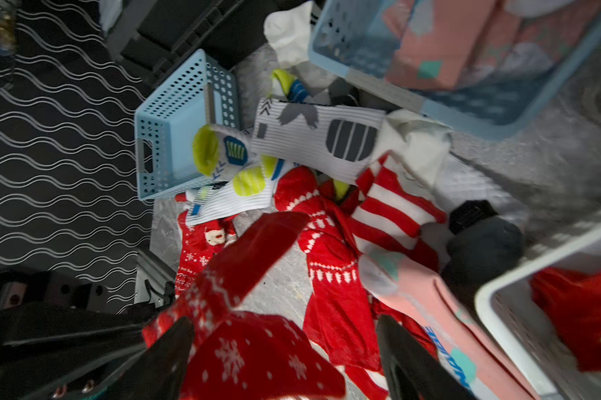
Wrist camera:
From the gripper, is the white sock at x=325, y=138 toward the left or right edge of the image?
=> right
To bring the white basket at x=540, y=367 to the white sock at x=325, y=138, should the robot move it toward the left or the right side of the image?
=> left
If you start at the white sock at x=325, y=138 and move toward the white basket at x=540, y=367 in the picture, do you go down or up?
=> down
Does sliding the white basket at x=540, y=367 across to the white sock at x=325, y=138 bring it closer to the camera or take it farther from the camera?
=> farther
